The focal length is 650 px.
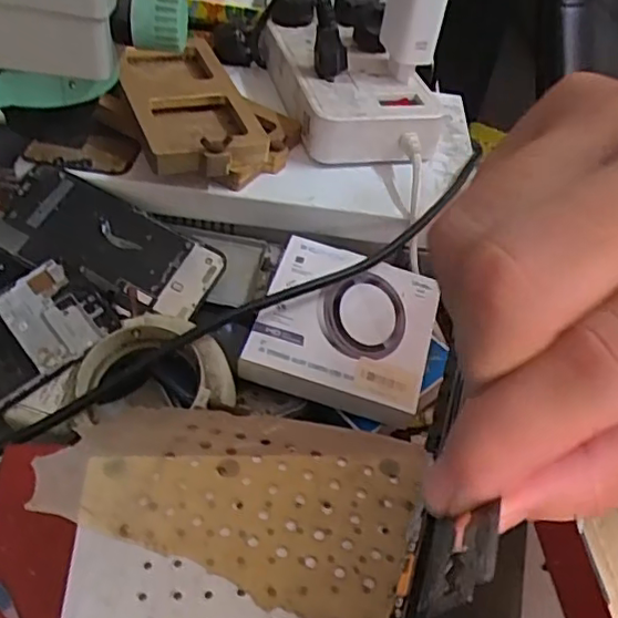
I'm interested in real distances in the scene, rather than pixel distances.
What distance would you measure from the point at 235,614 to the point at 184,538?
1.19 inches

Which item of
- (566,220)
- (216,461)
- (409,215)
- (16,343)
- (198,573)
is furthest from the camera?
(409,215)

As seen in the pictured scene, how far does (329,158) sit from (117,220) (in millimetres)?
159

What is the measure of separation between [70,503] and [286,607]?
0.264ft

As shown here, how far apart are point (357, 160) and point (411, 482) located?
0.995ft

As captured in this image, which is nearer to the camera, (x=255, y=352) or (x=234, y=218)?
(x=255, y=352)

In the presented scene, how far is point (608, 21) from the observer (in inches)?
40.85

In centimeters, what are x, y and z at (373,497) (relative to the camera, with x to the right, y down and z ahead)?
(2.3, 6.8, 23.7)

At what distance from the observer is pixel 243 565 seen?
21.5 centimetres

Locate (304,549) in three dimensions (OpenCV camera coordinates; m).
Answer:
(-0.002, 0.082, 0.221)

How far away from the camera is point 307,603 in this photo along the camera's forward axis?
0.685ft

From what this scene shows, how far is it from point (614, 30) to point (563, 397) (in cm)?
114.1

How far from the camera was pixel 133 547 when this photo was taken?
0.215 m

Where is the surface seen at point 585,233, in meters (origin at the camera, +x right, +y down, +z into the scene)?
(0.050, -0.014, 0.117)

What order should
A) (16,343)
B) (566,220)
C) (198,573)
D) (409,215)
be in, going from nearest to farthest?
(566,220)
(198,573)
(16,343)
(409,215)

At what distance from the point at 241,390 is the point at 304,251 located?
0.334 ft

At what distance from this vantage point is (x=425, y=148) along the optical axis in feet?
1.661

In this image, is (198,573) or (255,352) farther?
(255,352)

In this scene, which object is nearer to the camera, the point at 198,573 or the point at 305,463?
the point at 198,573

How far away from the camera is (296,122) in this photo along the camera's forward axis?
0.493 metres

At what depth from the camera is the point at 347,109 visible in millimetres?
470

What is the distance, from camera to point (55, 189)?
1.433 ft

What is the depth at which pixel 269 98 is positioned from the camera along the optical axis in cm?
58.7
